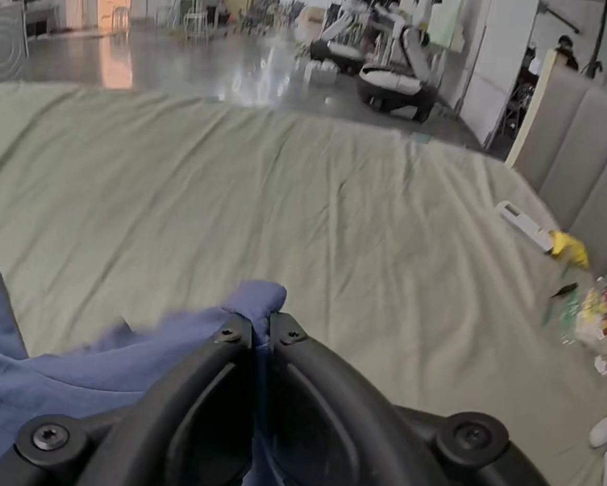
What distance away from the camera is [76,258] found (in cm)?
29.3

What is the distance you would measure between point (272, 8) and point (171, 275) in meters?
6.667

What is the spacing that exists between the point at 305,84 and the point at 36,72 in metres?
3.496

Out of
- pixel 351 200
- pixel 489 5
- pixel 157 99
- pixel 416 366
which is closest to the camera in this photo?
pixel 416 366

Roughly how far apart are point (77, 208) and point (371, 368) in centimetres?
44.0

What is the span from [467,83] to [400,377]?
11.243 ft

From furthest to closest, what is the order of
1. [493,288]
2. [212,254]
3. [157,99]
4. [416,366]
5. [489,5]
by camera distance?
[489,5] > [157,99] > [493,288] > [212,254] > [416,366]

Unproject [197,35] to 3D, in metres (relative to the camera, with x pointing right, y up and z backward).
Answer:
(-1.757, 3.508, -3.948)

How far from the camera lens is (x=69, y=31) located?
3923 millimetres

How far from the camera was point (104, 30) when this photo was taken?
161.68 inches

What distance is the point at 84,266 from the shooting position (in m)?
0.289

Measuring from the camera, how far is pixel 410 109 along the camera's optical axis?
2358 mm

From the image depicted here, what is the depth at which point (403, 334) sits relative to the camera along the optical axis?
33.2cm

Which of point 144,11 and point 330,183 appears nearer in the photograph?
point 330,183

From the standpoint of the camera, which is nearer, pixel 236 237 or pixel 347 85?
pixel 236 237

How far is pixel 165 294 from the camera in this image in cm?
30.2

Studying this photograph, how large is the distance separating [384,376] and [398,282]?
0.448 ft

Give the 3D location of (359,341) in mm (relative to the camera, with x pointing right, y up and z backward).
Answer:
(62, -109, -316)

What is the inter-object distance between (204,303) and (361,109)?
2511 mm

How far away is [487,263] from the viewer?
1.453 ft

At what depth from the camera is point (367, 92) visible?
2397mm

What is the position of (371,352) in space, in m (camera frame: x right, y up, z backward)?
(0.075, -0.120, -0.309)

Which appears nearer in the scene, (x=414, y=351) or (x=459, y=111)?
(x=414, y=351)
